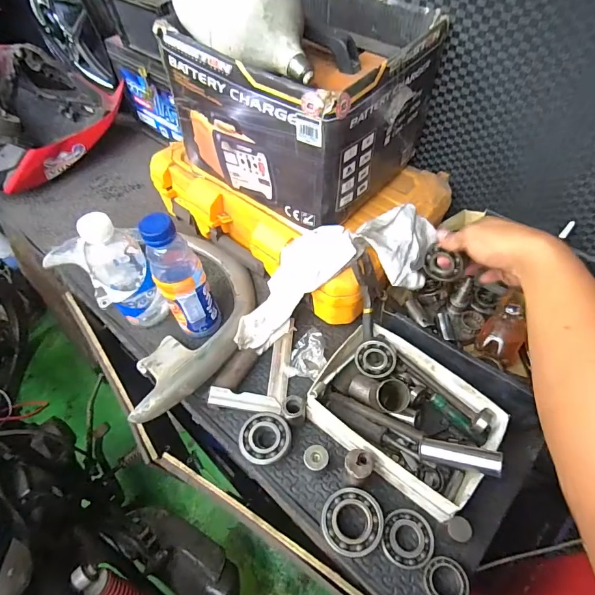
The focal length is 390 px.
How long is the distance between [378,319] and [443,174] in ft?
0.971

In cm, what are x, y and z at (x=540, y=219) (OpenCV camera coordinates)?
(37.9, -12.1, 60.8)

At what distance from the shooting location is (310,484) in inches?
19.23

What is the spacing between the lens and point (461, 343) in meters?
0.584

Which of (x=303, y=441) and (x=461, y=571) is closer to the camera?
(x=461, y=571)

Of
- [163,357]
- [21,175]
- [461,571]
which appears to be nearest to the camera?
[461,571]

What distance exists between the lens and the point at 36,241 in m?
0.769

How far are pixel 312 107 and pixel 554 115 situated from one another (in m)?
0.331

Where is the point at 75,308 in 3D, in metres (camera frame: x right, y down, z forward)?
(-0.401, 0.022, 0.709)

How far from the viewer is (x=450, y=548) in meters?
0.441

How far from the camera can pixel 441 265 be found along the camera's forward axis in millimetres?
512

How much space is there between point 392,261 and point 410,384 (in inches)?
6.73

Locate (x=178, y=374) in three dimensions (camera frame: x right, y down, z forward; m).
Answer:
(-0.151, 0.100, 0.497)

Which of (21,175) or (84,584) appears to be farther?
(21,175)

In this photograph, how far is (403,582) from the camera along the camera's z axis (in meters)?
0.423

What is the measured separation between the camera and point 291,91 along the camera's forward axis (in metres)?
0.421

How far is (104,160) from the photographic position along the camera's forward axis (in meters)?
0.890

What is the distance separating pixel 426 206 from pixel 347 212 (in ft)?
0.449

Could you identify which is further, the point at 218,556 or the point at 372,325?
the point at 218,556

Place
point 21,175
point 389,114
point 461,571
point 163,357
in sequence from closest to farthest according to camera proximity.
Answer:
1. point 461,571
2. point 389,114
3. point 163,357
4. point 21,175

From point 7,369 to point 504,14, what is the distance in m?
1.721

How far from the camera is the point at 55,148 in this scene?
0.813m

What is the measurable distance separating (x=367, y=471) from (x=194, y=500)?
1061mm
